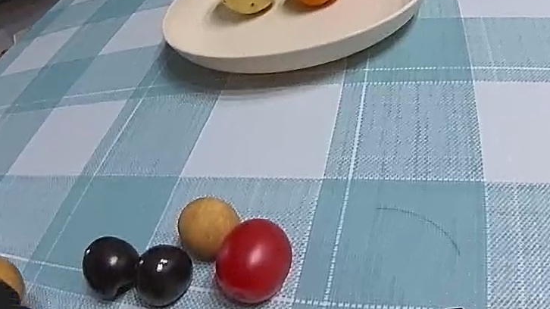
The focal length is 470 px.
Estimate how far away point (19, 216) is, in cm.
26.5
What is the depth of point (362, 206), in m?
0.193
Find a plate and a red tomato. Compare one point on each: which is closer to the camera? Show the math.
Plate: pixel (305, 29), depth ≈ 29.9 cm
Red tomato: pixel (254, 254), depth ≈ 16.3 cm
Compare the depths: 16.3 < 29.9
Closer to the camera: red tomato
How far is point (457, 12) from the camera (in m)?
0.269
